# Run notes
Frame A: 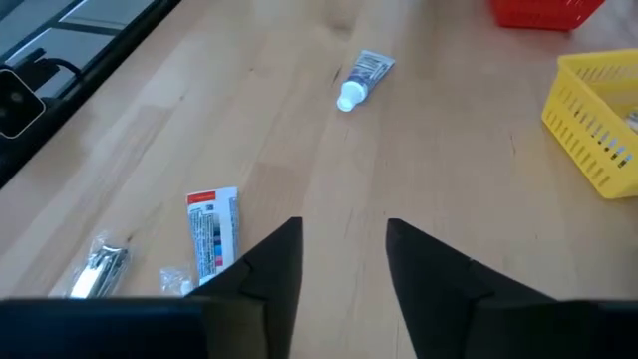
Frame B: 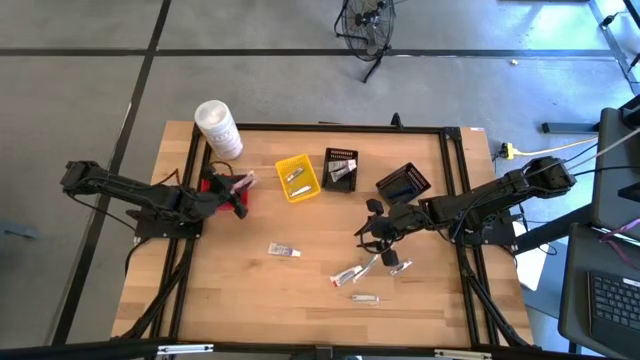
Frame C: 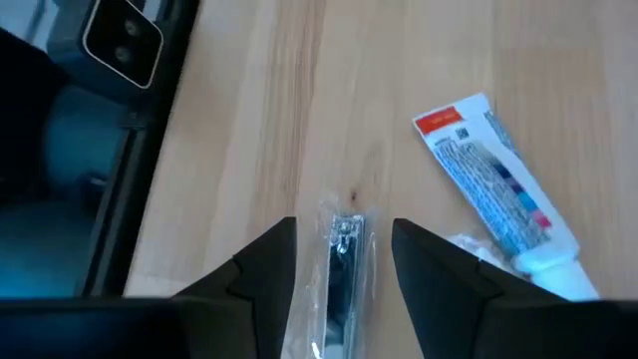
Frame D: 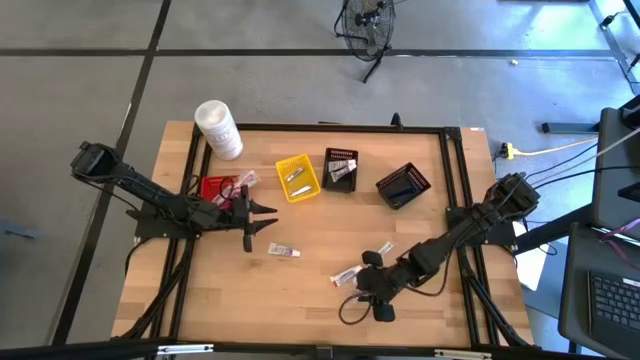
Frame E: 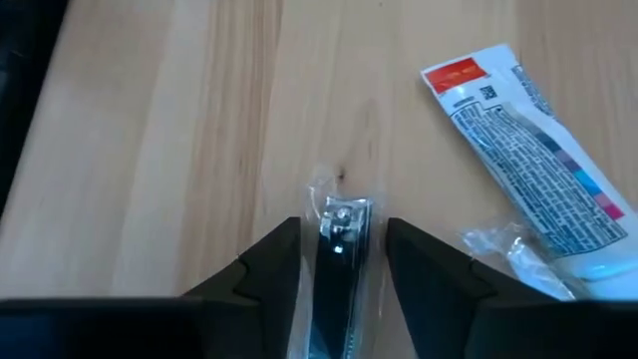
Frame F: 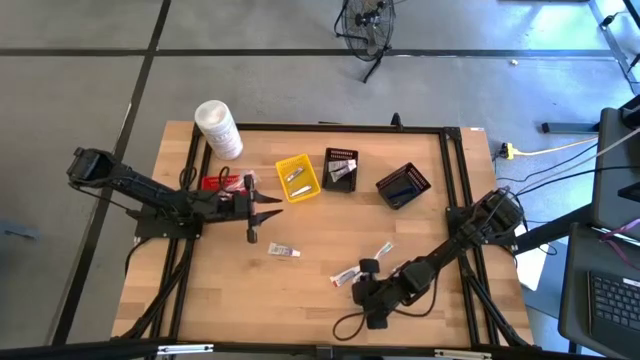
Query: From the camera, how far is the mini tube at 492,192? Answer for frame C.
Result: 137 mm
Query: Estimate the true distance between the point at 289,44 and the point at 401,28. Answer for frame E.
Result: 42 mm
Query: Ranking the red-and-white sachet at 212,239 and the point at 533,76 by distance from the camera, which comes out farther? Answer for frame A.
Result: The point at 533,76
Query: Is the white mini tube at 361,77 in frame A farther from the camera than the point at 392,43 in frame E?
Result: Yes
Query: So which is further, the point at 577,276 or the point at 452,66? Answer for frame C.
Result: The point at 452,66
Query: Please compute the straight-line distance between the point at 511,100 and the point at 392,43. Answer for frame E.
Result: 45 mm
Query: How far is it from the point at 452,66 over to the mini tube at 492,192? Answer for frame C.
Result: 73 mm
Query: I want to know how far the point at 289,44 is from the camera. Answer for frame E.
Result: 119 mm
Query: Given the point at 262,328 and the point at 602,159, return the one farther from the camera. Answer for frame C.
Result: The point at 602,159
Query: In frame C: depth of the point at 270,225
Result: 167 mm
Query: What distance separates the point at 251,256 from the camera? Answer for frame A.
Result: 75 mm
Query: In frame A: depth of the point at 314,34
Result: 373 mm
